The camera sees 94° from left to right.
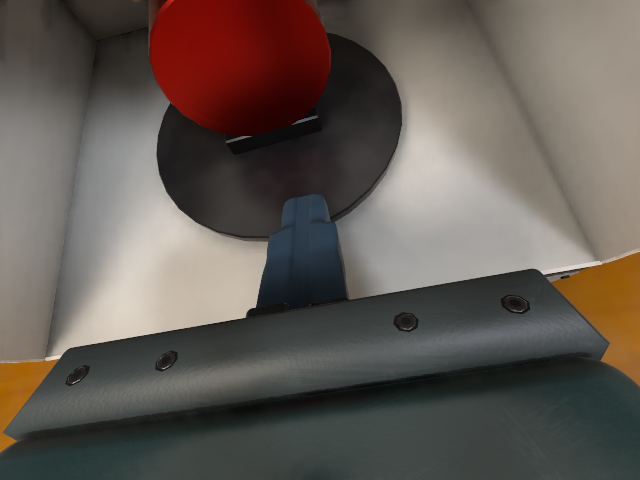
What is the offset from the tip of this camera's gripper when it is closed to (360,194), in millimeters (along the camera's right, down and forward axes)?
(30, -13, 21)

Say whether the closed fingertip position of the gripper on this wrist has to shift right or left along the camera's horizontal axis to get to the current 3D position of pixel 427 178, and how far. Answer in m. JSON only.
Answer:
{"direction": "right", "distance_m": 0.071}

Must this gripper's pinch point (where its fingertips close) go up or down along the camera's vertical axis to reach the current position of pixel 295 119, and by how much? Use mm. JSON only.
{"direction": "up", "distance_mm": 58}

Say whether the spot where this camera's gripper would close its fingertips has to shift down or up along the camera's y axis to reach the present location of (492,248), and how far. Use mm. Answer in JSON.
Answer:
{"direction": "down", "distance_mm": 18}

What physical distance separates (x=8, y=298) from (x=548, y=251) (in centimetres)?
29.4

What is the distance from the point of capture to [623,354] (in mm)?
198

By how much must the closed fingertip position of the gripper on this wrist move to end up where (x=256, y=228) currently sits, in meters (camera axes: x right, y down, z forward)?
(-0.031, 0.007, 0.024)

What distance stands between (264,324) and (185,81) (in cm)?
13.0

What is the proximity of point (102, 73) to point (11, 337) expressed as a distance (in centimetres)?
22.1

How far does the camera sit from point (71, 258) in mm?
200

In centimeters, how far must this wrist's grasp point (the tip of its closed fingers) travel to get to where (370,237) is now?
4.4

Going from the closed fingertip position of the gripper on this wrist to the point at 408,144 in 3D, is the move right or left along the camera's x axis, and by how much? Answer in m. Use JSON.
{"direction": "right", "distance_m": 0.063}

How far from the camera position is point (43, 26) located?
0.222 metres

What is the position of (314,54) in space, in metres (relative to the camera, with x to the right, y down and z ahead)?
(-0.003, -0.088, 0.142)

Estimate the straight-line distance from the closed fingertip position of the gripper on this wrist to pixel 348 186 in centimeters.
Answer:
3.8

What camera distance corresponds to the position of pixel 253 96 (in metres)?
0.157

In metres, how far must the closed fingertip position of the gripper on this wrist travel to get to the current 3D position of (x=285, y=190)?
0.037

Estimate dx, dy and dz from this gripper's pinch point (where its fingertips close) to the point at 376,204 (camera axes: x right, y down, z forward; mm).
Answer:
(40, -8, 28)

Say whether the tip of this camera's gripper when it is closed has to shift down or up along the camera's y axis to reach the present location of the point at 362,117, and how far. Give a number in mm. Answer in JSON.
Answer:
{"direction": "up", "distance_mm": 64}

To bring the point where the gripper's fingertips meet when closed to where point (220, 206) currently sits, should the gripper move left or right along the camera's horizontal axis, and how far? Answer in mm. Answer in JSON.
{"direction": "left", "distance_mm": 55}
